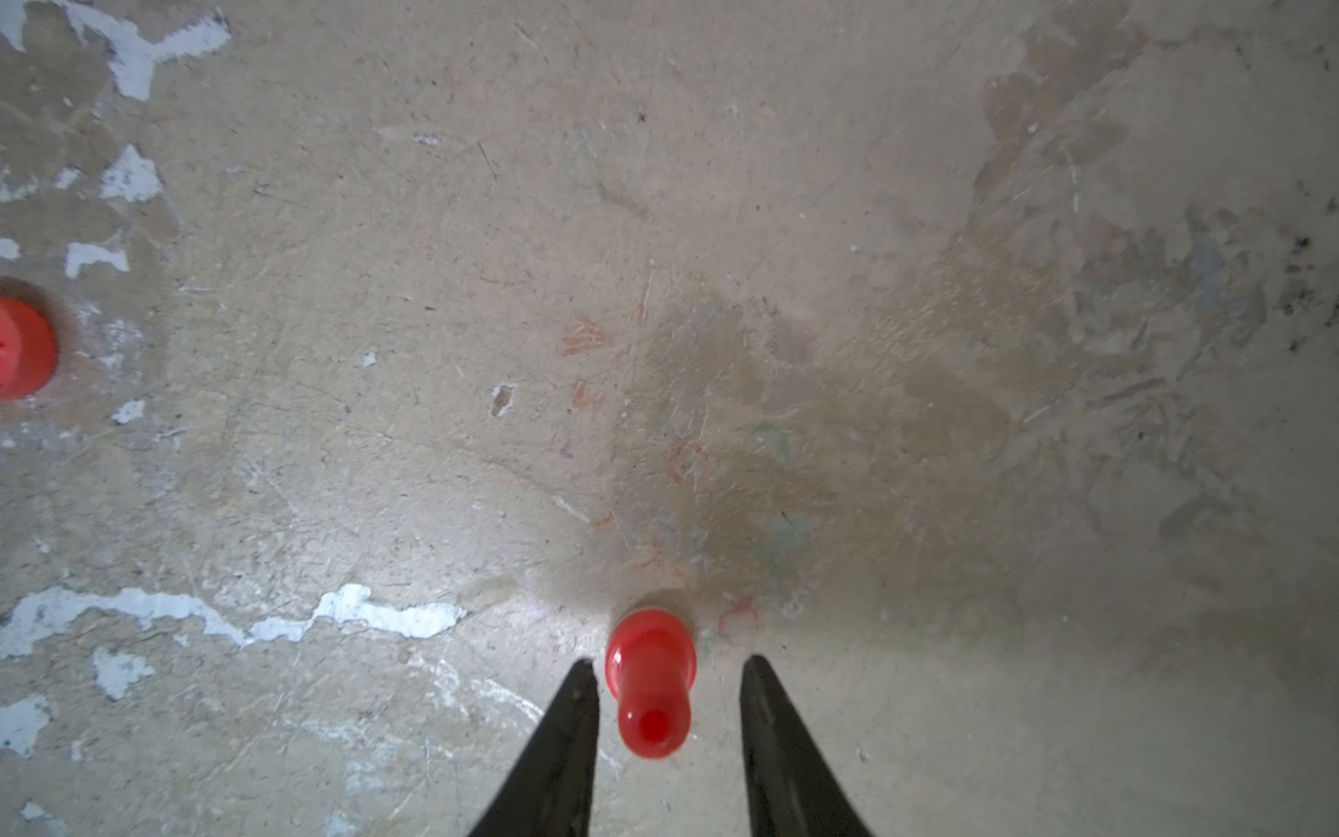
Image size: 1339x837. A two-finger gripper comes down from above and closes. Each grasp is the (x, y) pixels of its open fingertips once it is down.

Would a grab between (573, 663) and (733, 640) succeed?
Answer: Yes

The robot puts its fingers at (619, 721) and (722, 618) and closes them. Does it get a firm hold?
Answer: Yes

